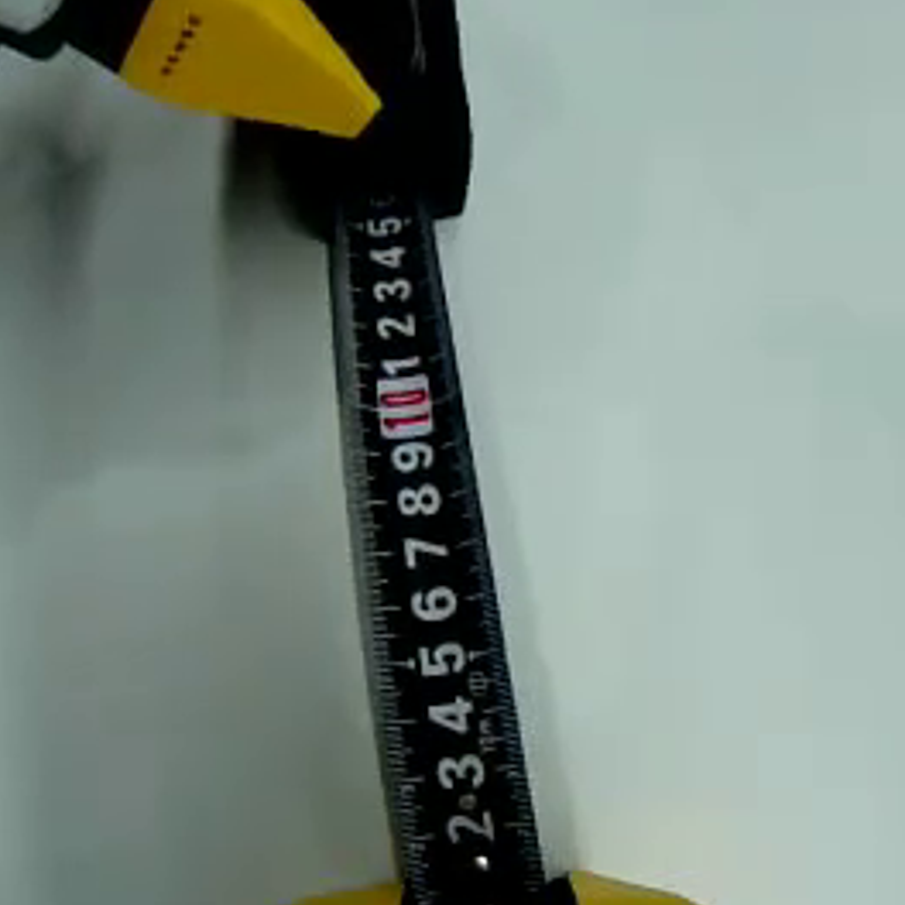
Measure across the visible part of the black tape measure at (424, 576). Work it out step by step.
True size ≈ 2.2 cm
Edges: (363, 585), (488, 568)
Size in pixels = √((488 - 363)² + (585 - 568)²) = 126 px
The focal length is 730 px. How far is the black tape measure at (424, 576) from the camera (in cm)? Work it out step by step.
Distance = focal length × true size / size in pixels = 730 × 2.2 / 126 = 12.7 cm
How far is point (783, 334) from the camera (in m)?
0.157
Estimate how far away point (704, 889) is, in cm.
12.5
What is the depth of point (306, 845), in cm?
13.1
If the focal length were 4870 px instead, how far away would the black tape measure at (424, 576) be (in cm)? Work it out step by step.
Distance = focal length × true size / size in pixels = 4870 × 2.2 / 126 = 85.0 cm
